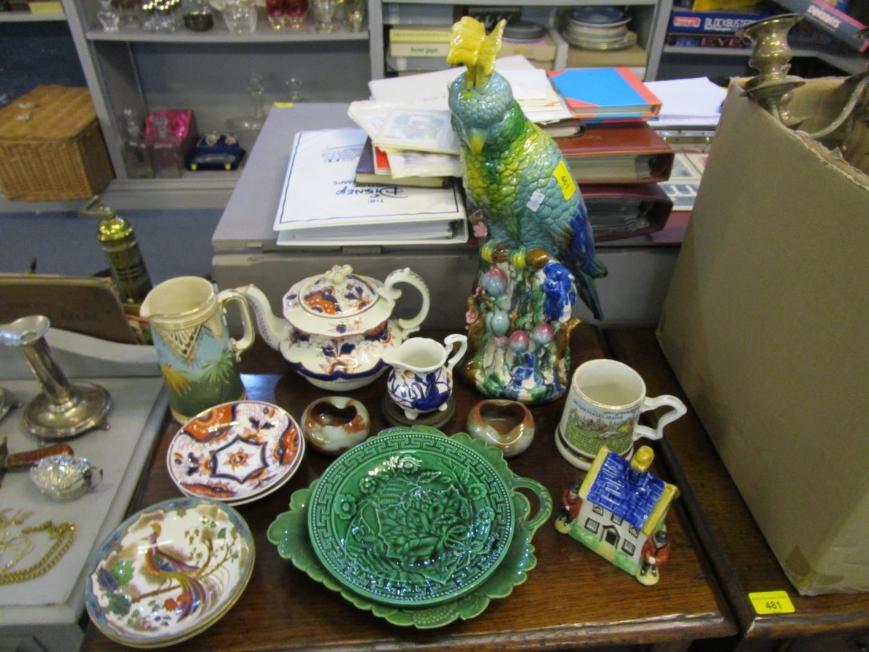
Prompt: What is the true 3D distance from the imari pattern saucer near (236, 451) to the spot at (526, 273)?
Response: 37.2 centimetres

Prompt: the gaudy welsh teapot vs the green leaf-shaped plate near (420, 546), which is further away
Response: The gaudy welsh teapot

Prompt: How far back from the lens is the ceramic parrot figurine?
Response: 88.0 centimetres

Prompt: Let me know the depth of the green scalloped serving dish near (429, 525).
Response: 83.8 centimetres

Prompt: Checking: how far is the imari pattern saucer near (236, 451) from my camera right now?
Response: 92.4 centimetres

